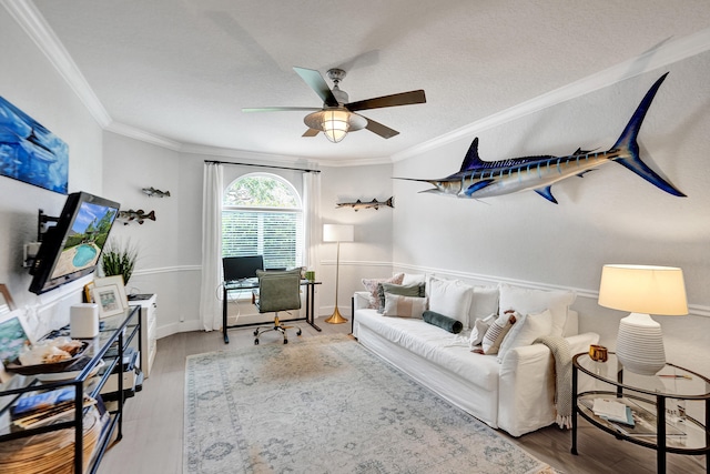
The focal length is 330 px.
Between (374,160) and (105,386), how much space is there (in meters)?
4.32

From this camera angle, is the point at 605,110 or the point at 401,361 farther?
the point at 401,361

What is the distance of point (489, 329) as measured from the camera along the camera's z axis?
106 inches

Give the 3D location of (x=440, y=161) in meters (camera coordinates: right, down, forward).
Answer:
(1.10, -0.97, 4.27)

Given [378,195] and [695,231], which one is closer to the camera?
[695,231]

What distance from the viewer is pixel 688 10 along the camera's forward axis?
72.0 inches

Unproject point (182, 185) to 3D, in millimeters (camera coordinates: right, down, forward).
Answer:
(-2419, -716, 4668)

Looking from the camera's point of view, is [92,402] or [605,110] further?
[605,110]

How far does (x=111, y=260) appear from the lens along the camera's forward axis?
3535 millimetres

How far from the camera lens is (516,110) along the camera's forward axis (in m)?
3.21

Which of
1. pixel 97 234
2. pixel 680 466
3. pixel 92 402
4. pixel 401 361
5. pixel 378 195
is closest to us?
pixel 92 402

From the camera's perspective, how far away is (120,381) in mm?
2225

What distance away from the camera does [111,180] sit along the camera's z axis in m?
3.85

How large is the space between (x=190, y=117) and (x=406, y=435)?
361 cm

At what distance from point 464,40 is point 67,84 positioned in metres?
3.00

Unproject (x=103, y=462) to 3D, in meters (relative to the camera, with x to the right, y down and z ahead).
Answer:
(-1.53, 1.37, 2.03)

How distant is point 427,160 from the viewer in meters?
4.54

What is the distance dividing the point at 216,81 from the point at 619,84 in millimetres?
3126

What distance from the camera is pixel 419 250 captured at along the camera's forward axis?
4.71 meters

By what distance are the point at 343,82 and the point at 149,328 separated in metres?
3.01

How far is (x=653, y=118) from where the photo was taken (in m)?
2.32

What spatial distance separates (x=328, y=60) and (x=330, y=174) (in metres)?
3.22

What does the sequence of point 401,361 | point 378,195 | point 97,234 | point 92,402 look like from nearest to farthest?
1. point 92,402
2. point 97,234
3. point 401,361
4. point 378,195
